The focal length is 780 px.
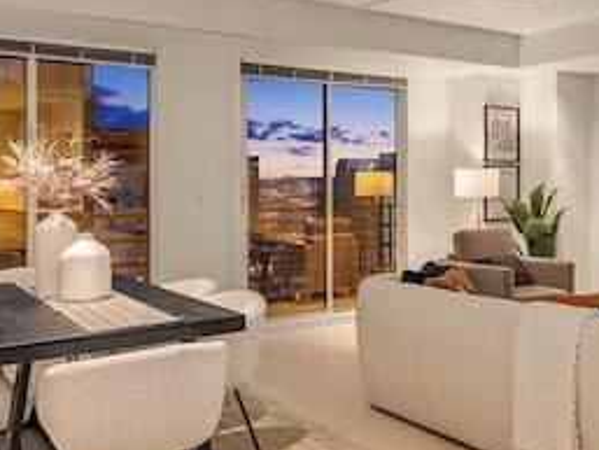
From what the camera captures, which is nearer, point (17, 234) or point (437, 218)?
point (17, 234)

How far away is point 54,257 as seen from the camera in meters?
4.00

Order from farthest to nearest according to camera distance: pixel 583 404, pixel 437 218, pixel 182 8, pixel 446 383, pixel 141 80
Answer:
pixel 437 218 > pixel 141 80 > pixel 182 8 > pixel 446 383 > pixel 583 404

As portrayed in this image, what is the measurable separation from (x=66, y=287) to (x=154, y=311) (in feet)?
1.88

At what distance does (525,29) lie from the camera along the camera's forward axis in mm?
6481

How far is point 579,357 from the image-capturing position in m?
2.88

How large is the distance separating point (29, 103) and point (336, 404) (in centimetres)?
313

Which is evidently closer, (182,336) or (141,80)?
(182,336)

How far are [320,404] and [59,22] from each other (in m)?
2.89

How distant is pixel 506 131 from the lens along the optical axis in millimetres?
7529

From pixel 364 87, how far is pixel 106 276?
157 inches

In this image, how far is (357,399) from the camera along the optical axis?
463 cm

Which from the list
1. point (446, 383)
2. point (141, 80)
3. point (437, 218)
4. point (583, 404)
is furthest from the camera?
point (437, 218)

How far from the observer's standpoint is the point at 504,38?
22.2ft

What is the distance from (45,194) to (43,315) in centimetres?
79

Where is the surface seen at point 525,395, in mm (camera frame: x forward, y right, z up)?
(3059, 920, -695)

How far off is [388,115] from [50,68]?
2937 millimetres

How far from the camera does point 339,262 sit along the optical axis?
287 inches

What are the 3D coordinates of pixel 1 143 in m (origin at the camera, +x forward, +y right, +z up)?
(5.89, -2.01, 0.56)

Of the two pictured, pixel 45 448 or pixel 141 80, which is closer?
pixel 45 448

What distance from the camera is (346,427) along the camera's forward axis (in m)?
4.12

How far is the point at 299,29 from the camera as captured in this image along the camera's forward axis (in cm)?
575

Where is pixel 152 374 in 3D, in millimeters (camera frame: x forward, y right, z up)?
(2680, -461, -489)
